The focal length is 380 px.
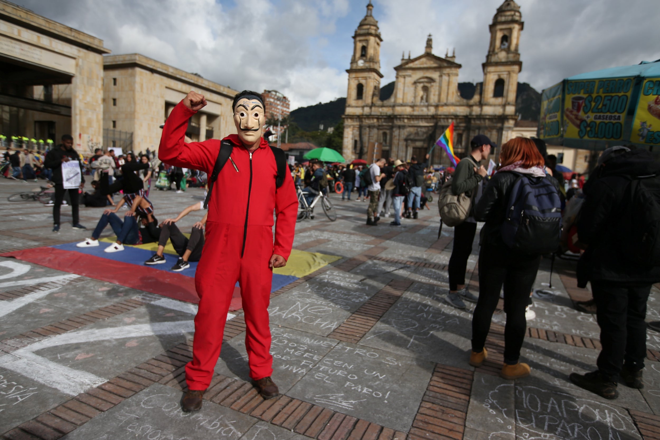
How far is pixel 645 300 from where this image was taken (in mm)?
2641

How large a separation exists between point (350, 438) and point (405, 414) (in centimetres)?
43

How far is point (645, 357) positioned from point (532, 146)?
1.72 meters

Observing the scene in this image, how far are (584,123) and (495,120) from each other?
48342 mm

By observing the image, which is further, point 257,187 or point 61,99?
point 61,99

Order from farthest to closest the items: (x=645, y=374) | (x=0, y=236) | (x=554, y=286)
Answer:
(x=0, y=236)
(x=554, y=286)
(x=645, y=374)

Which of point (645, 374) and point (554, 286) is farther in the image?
point (554, 286)

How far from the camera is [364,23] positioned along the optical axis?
5538 cm

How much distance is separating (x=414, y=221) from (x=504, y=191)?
8.80 metres

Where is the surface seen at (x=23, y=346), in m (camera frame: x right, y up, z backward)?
(-2.31, -0.95, -2.90)

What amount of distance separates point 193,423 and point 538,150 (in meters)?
2.79

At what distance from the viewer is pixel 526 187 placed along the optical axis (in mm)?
2598

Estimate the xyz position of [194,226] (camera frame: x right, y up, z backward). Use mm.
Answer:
(-1900, -92, -5371)

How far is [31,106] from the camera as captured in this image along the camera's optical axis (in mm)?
32500

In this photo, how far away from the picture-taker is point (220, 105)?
1724 inches

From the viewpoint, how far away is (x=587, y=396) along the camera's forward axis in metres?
2.59

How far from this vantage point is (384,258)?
6430mm

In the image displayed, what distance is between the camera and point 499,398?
8.27 ft

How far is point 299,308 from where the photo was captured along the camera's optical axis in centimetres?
396

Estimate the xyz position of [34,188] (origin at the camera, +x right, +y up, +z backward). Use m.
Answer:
(-10.84, 1.17, -14.07)

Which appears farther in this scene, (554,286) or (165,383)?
(554,286)

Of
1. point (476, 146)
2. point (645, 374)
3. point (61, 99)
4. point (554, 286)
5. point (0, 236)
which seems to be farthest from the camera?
point (61, 99)

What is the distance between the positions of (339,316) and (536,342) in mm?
1801
